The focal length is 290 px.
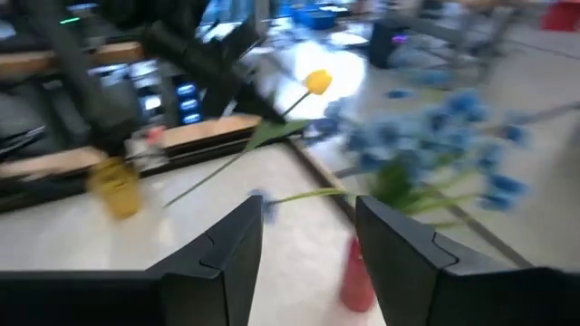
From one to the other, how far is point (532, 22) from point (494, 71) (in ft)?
6.338

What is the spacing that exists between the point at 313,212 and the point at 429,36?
3.208m

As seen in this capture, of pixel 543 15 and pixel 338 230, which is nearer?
pixel 338 230

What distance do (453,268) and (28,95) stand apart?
1.777 metres

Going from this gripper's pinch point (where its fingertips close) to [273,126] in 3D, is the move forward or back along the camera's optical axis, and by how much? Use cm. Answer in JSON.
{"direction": "forward", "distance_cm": 29.9}

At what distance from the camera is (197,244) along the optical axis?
0.223 ft

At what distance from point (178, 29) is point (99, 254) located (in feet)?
1.250

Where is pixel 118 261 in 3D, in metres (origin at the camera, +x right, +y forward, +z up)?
(-0.271, 0.464, -0.161)

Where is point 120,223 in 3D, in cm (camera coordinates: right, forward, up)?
(-30.4, 52.7, -11.4)

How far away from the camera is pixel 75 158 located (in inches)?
26.13

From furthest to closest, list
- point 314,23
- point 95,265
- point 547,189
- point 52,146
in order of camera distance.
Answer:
point 314,23 → point 547,189 → point 52,146 → point 95,265

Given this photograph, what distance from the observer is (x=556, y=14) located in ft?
13.432

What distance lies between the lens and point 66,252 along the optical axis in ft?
1.562

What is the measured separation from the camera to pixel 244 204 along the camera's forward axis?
0.095 m

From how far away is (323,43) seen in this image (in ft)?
13.184

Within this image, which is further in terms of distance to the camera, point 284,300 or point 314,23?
point 314,23

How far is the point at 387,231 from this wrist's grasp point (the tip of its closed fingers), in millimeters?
33

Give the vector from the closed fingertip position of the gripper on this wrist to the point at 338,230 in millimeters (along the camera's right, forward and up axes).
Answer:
(77, 406, -105)

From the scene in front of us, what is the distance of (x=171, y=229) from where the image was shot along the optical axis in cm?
51.6

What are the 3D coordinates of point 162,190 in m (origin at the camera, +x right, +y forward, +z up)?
(-0.255, 0.595, -0.062)

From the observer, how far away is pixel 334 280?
17.33 inches

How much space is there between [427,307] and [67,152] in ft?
2.753

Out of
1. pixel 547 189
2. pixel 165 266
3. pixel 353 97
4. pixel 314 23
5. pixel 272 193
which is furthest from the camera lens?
pixel 314 23

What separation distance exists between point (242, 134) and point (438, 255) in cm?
69.9

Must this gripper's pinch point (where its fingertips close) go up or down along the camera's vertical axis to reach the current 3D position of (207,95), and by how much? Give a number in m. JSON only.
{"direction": "up", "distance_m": 0.087}

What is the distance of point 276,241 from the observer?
498 mm

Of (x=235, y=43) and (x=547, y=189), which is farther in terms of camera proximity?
(x=547, y=189)
